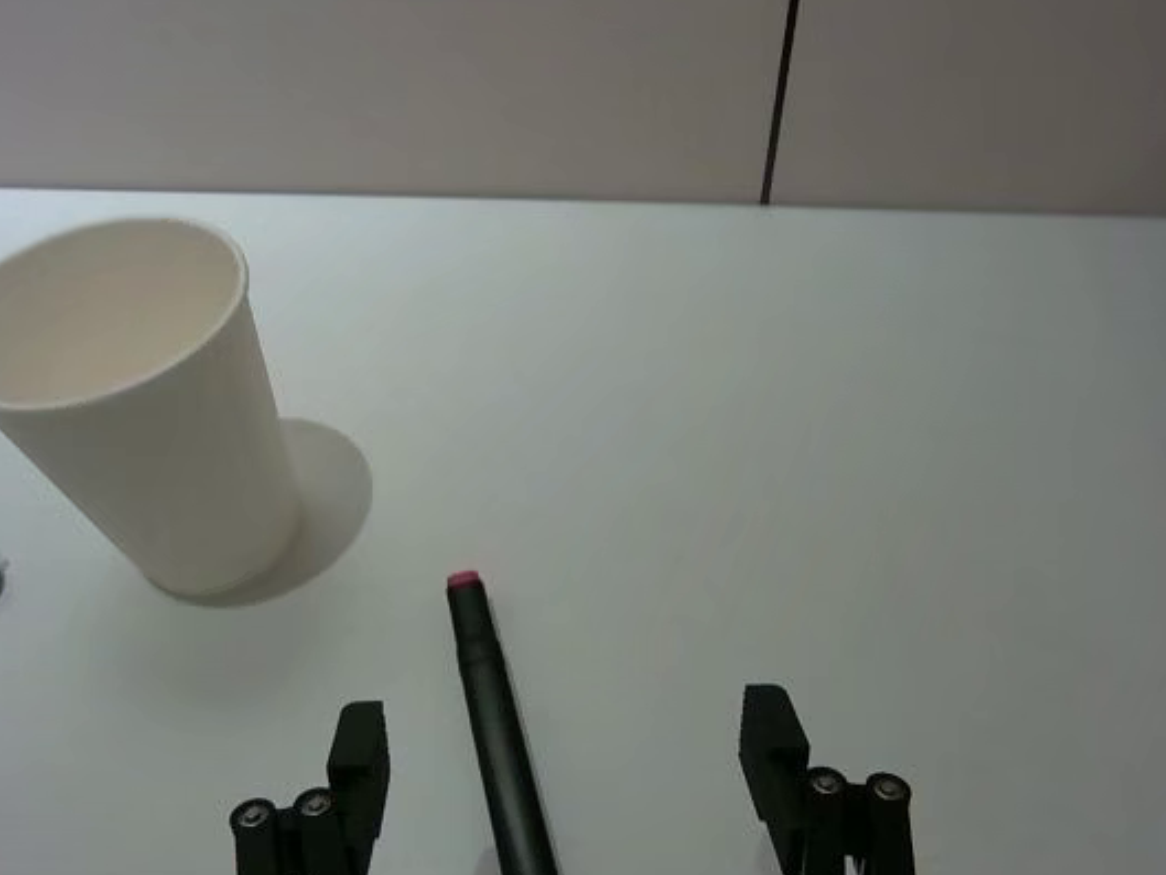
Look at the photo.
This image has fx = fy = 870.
1. Does the white paper cup at x=128, y=408 measure less than 6 inches from side to side? (Y/N)
Y
2. How far off is the white paper cup at x=128, y=408 from whoever took this picture? Answer in inches.
9.0
3. Give an estimate of the overall length of the white paper cup at x=128, y=408. Answer in inches.
4.9
